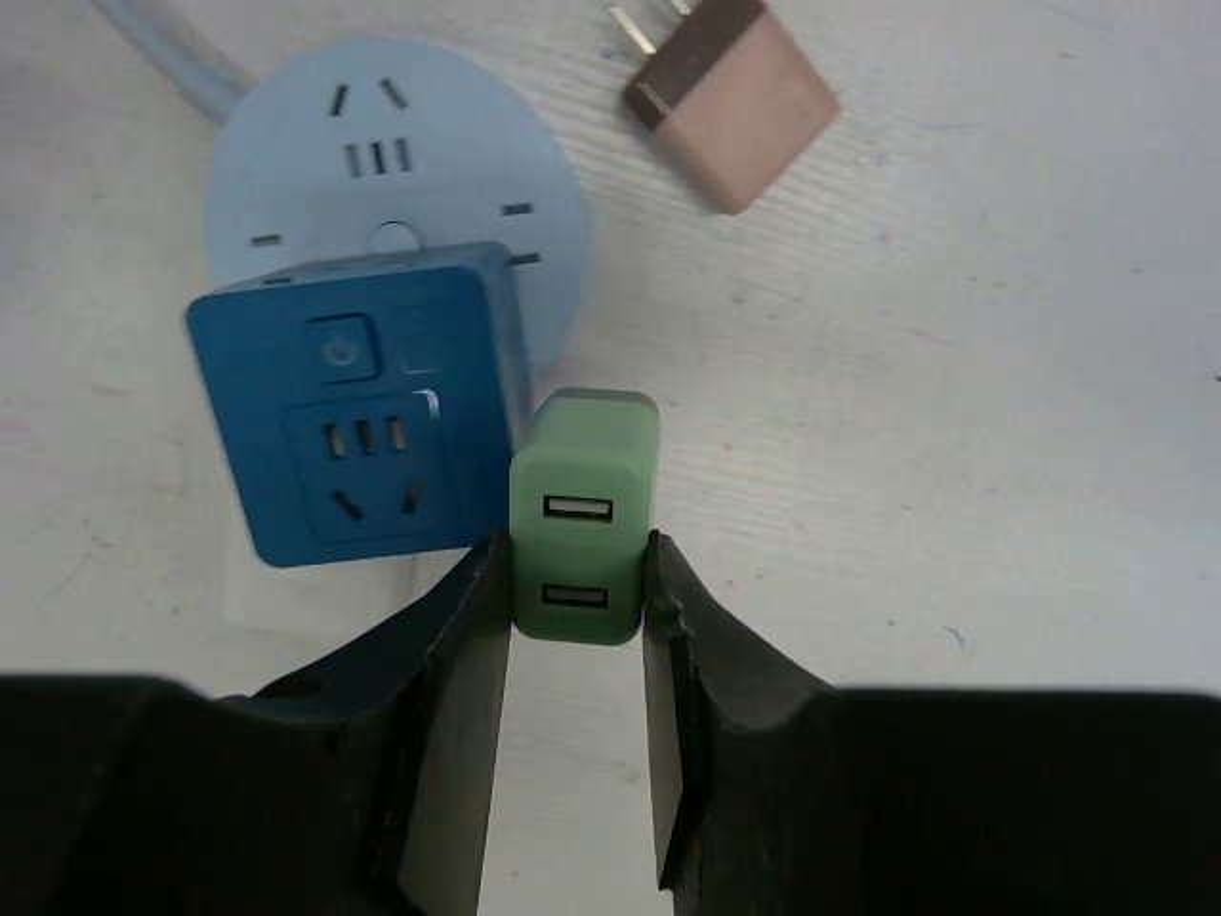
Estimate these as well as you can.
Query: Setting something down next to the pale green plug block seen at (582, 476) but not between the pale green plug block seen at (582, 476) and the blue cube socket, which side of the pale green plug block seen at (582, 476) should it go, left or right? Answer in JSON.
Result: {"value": "right"}
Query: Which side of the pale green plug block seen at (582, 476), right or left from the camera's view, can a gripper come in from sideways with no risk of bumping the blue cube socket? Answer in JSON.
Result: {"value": "right"}
